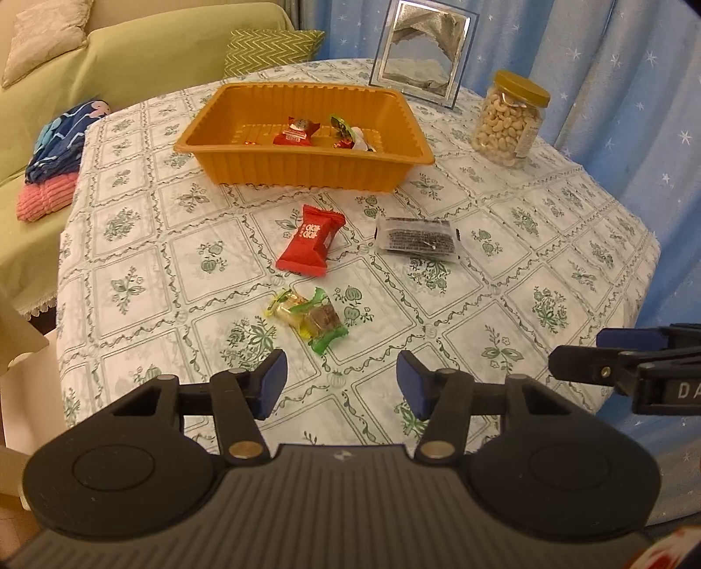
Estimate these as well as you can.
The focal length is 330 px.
camera depth of the spot at pixel (531,419) = 0.06 metres
further back: the spot at pixel (366,188) or the spot at pixel (344,221) = The spot at pixel (366,188)
true distance the spot at pixel (361,173) to the spot at pixel (366,188) = 0.03 metres
Distance (the spot at pixel (318,50), the spot at pixel (430,216)) = 1.13 metres
the spot at pixel (430,216) vs the spot at pixel (318,50) closest = The spot at pixel (430,216)
closest to lens, the spot at pixel (361,173) or the spot at pixel (504,142) = The spot at pixel (361,173)
est. distance the spot at pixel (531,419) to the spot at pixel (344,221) = 0.24 metres
